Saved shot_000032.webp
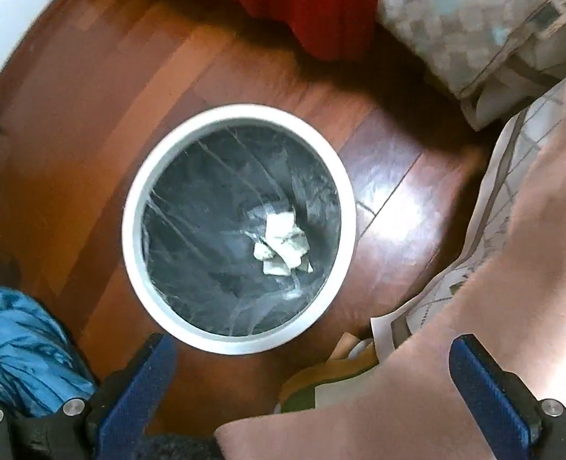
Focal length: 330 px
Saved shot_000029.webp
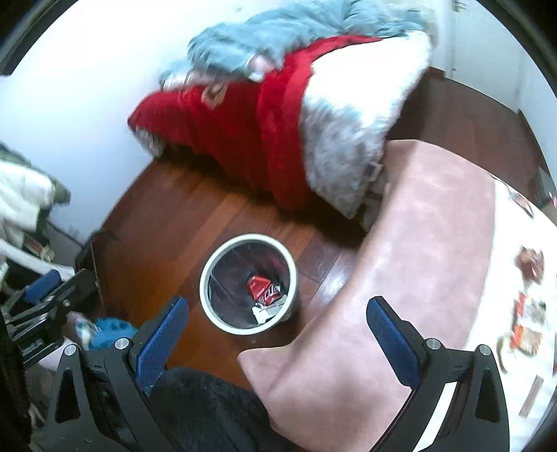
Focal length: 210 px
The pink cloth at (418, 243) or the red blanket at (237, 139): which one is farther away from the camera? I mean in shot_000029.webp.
the red blanket

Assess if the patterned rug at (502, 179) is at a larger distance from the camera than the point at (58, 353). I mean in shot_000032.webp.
no

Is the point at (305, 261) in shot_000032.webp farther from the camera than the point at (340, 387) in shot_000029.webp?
yes

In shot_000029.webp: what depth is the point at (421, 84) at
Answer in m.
about 1.131m

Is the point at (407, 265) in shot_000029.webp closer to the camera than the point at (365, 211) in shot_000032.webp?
yes

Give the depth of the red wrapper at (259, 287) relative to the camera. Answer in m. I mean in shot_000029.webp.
about 0.643m

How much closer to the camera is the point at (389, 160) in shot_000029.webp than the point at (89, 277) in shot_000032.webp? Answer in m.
0.231m

